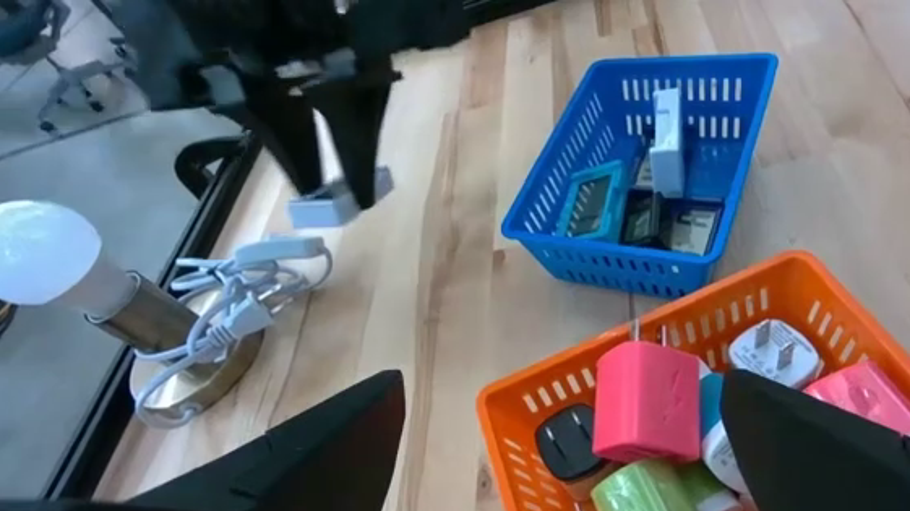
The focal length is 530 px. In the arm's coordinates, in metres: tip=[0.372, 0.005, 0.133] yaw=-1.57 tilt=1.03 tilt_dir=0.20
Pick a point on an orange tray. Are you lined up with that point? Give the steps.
Orange tray: pixel (785, 289)
Going straight down, the gripper lands at: (630, 503)
Offset right in the image ≈ 0.073 m
Offset up in the image ≈ 0.085 m
Image right, in the arm's axes = (cos(yaw), sin(yaw)) = (cos(-1.57), sin(-1.57)) = (0.001, -1.000)
Image up, in the arm's axes = (-sin(yaw), cos(yaw)) = (1.000, 0.001)
Move = offset right * image right + offset up * image up = 0.073 * (0.001, -1.000) + 0.085 * (1.000, 0.001) = (0.085, -0.073) m
Target = tip + move = (0.372, 0.005) + (0.085, -0.073) = (0.457, -0.068) m
Length of the move = sqrt(0.085^2 + (-0.073)^2) = 0.112 m
Lined up (within 0.02 m)? 0.112 >= 0.02, so no
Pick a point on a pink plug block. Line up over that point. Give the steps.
Pink plug block: pixel (646, 406)
Going straight down, the gripper lands at: (630, 503)
Offset right in the image ≈ 0.010 m
Offset up in the image ≈ 0.029 m
Image right, in the arm's axes = (cos(yaw), sin(yaw)) = (cos(-1.57), sin(-1.57)) = (0.001, -1.000)
Image up, in the arm's axes = (-sin(yaw), cos(yaw)) = (1.000, 0.001)
Move = offset right * image right + offset up * image up = 0.010 * (0.001, -1.000) + 0.029 * (1.000, 0.001) = (0.029, -0.010) m
Target = tip + move = (0.372, 0.005) + (0.029, -0.010) = (0.401, -0.005) m
Length of the move = sqrt(0.029^2 + (-0.010)^2) = 0.031 m
Lined up before moving (within 0.02 m)? 0.031 >= 0.02, so no
